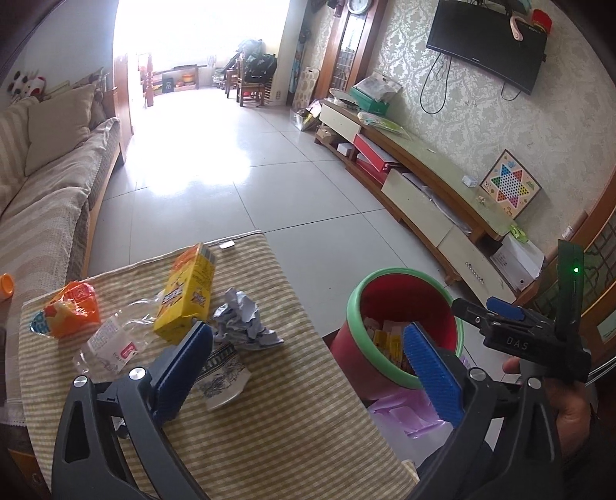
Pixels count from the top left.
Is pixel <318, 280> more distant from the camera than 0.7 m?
Yes

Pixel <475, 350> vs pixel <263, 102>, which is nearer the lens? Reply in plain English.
The closer one is pixel <475, 350>.

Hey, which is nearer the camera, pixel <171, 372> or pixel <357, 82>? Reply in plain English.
Pixel <171, 372> is nearer.

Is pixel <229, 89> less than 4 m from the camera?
Yes

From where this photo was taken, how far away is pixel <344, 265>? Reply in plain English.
Approximately 1.022 m.

